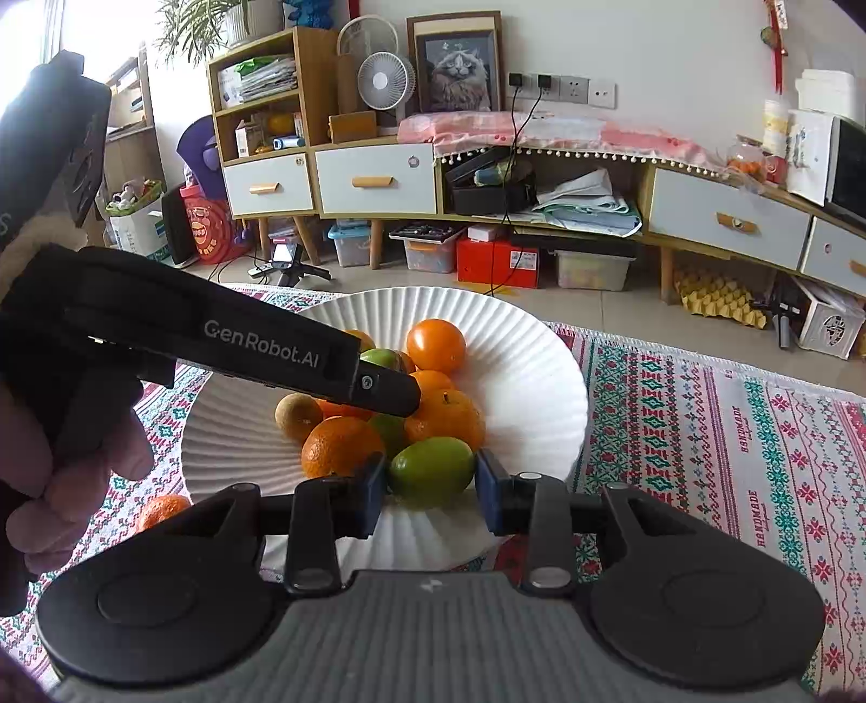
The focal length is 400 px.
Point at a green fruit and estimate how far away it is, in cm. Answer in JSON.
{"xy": [431, 472], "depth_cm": 13.2}
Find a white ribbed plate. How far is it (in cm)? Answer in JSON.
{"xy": [524, 379], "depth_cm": 21.1}
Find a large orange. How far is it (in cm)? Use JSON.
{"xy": [338, 445], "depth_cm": 16.2}
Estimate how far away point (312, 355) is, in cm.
10.8
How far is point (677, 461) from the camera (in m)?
0.20
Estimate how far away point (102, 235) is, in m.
1.65
